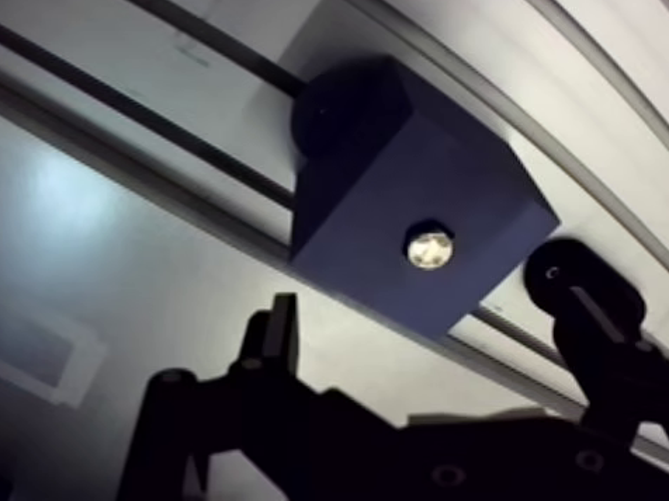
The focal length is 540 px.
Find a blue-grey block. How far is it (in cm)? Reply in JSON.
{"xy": [408, 166], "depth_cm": 17.8}
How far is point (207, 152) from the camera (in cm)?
25.5
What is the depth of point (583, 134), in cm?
24.5
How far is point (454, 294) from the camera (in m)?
0.21
